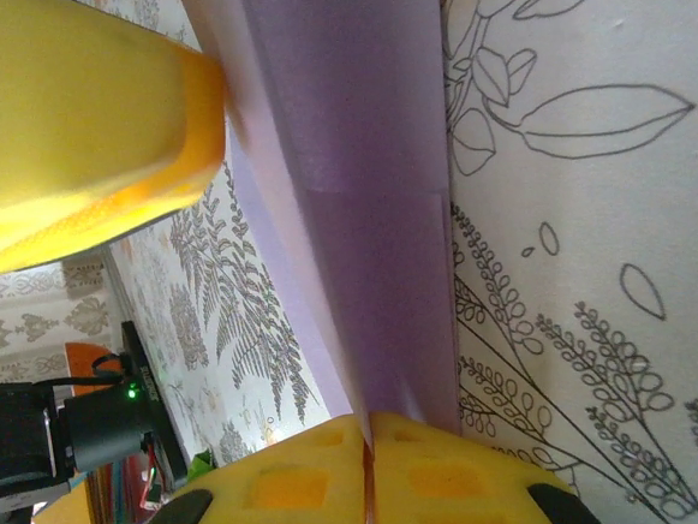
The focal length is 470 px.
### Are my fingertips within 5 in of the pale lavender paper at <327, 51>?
yes

